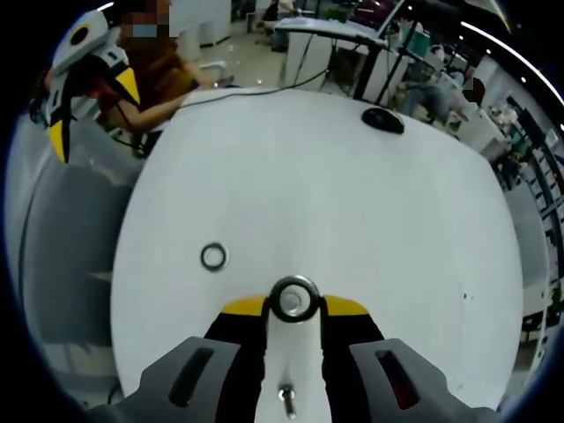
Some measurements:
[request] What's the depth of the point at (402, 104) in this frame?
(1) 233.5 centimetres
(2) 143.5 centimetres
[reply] 2
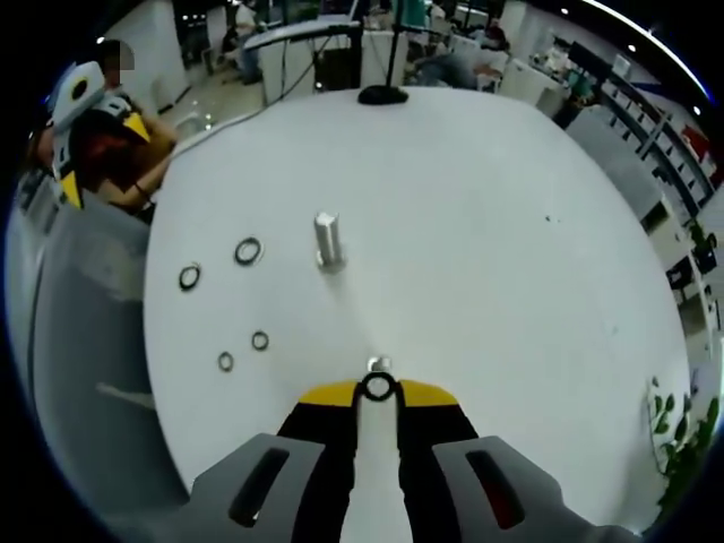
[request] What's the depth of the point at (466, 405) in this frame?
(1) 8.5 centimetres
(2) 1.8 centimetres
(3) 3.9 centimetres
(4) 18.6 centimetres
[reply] 4
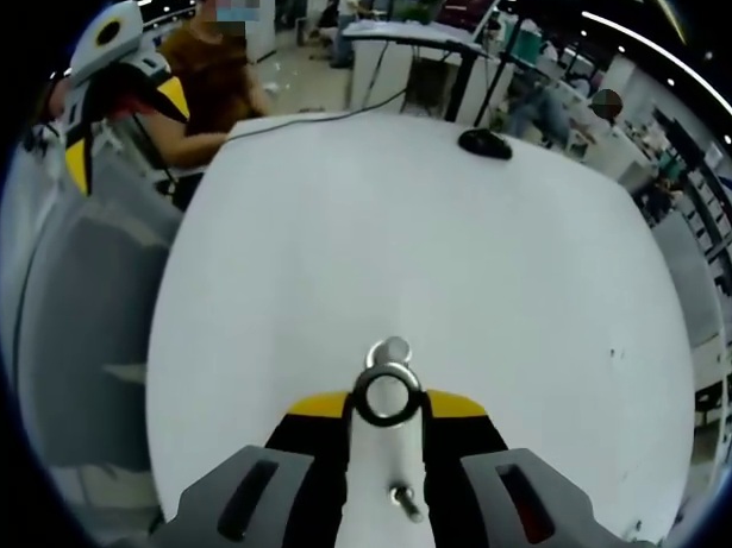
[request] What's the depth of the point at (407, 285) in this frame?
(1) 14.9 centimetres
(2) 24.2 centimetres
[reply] 2
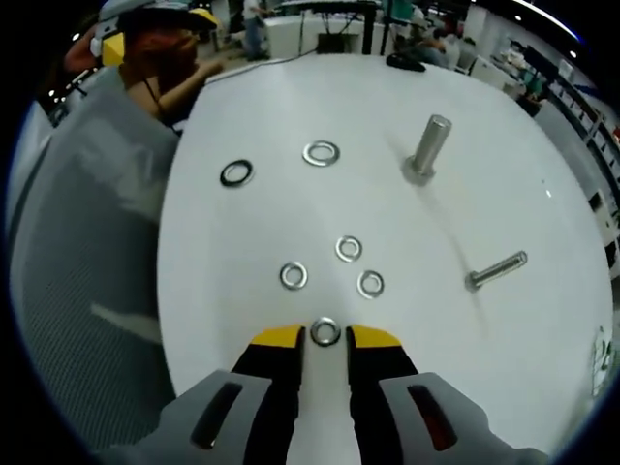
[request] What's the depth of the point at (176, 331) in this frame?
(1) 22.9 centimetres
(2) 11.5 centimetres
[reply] 2
